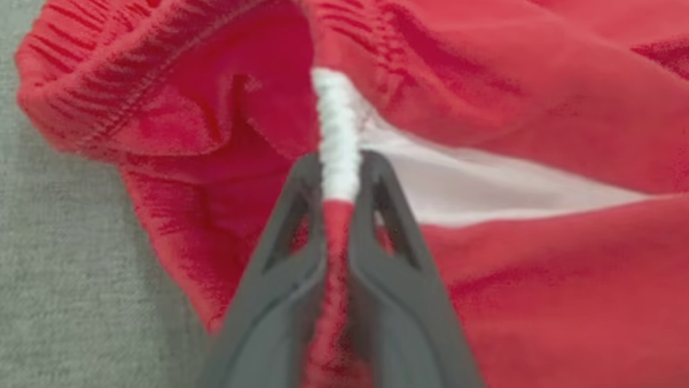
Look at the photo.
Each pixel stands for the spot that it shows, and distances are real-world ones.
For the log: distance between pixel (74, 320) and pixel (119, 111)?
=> approx 0.050 meters
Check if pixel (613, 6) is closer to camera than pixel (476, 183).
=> No.
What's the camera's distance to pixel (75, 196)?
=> 0.166 meters or so.
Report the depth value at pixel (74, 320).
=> 0.146 meters.
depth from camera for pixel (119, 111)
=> I'd estimate 0.157 meters.
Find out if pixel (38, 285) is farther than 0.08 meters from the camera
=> Yes.
